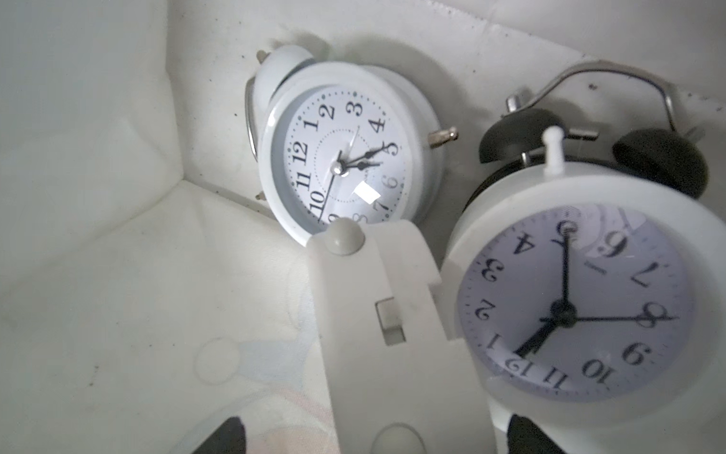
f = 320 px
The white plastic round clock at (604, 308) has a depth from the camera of 101 mm.
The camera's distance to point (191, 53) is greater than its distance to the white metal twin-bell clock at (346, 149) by 35 mm.
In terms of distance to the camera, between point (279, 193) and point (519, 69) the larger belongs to point (279, 193).
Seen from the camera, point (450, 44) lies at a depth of 132 mm.
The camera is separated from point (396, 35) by 141 mm.
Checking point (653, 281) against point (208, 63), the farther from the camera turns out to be point (208, 63).
